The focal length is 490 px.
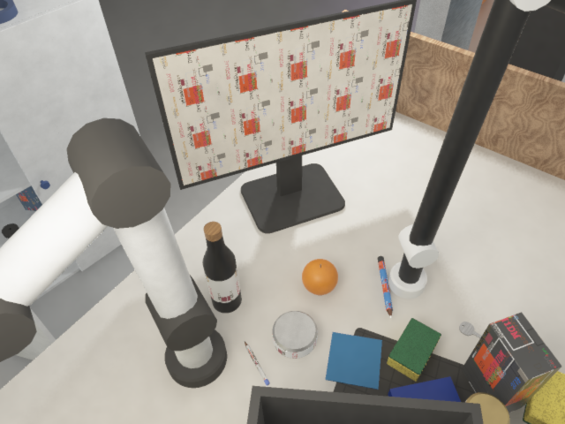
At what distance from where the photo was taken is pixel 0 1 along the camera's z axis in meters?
1.301

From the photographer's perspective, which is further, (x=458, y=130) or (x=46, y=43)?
(x=46, y=43)

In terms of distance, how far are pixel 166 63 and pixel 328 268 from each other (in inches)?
18.92

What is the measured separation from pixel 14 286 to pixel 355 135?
775 mm

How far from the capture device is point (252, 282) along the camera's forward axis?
1.024 metres

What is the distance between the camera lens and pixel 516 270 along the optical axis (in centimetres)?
102.7

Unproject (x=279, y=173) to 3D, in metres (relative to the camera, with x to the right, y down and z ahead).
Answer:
(-0.007, -0.088, 1.118)

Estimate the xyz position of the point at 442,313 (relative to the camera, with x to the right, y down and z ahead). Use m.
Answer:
(0.321, 0.202, 0.965)

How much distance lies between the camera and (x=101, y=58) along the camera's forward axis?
1.478 m

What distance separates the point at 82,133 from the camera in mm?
527

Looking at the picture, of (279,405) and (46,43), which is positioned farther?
(46,43)

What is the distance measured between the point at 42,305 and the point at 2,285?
142.3 centimetres

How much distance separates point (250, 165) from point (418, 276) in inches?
16.33

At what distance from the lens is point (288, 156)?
3.510 ft

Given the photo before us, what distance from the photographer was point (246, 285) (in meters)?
1.018

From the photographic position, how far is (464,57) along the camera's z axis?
116.4cm

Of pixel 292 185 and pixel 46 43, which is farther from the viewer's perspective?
pixel 46 43

